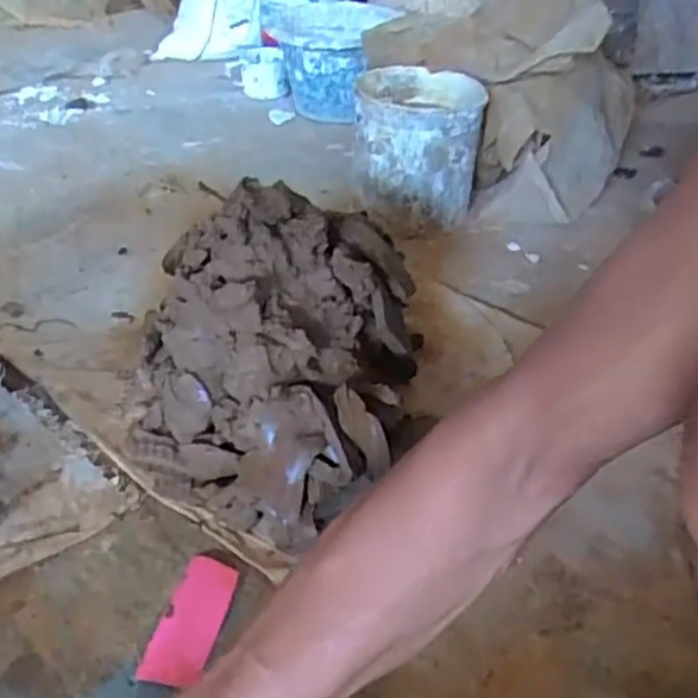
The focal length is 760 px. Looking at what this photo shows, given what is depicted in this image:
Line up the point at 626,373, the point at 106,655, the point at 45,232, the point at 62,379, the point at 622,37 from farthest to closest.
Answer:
the point at 622,37
the point at 45,232
the point at 62,379
the point at 106,655
the point at 626,373

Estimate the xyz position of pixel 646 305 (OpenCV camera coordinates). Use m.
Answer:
(0.120, -0.018, 0.306)

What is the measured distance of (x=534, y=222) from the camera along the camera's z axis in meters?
1.045

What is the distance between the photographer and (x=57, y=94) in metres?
1.443

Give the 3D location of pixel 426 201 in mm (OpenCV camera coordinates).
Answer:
(101, -193, 993)

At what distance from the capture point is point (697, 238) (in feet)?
0.935

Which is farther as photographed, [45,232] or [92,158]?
[92,158]

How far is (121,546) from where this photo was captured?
0.627 metres

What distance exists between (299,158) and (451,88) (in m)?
0.302

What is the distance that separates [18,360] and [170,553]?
0.964 feet

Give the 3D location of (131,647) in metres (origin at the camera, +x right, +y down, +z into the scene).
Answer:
(-0.160, 0.219, 0.556)

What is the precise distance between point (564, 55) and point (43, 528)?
2.773 feet

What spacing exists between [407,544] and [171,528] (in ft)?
1.107

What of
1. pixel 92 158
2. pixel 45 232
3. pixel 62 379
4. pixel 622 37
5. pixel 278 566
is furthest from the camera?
pixel 622 37

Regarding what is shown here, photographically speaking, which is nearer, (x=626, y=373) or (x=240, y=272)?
(x=626, y=373)

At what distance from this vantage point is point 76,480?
674 millimetres

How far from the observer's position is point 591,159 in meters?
1.098

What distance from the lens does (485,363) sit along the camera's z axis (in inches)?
31.81

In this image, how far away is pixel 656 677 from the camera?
0.553m

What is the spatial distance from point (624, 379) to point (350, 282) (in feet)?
1.194

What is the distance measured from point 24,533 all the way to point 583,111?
922 millimetres

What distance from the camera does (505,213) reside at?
3.485 feet
